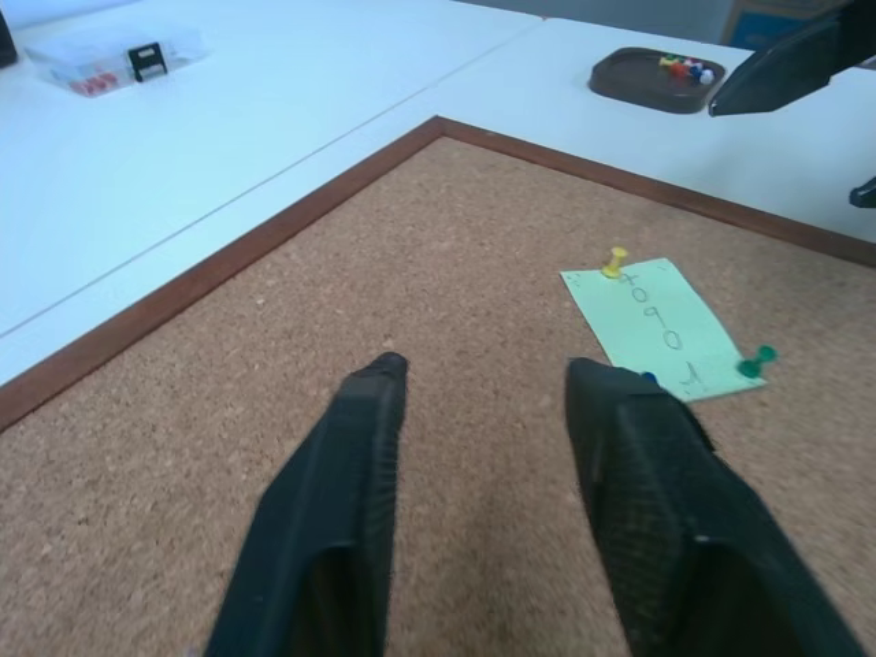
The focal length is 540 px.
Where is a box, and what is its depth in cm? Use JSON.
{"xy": [92, 62], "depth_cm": 40.5}
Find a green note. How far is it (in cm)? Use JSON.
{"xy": [654, 327], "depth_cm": 21.1}
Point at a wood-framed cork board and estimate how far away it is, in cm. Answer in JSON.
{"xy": [144, 441], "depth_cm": 17.4}
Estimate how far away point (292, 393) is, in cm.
18.9
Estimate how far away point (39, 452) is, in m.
0.17
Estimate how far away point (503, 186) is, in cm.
28.9
